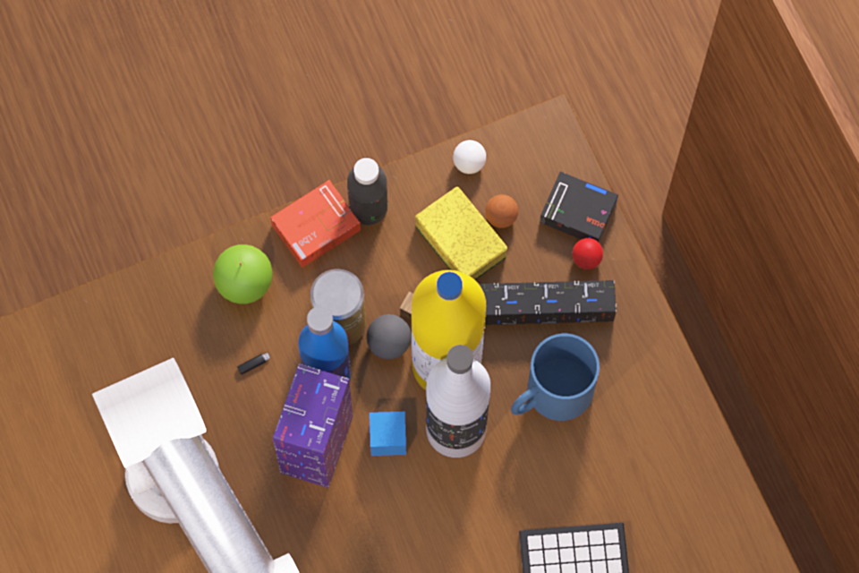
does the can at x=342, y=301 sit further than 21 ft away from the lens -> no
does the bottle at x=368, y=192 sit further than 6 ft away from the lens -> yes
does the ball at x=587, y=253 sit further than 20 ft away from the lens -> no
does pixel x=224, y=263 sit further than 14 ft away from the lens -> no
